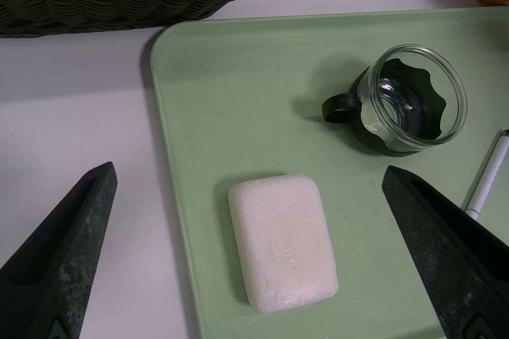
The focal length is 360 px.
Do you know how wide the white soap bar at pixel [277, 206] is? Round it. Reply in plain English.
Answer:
6 cm wide.
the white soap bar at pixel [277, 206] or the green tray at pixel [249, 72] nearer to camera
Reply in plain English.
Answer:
That's the white soap bar.
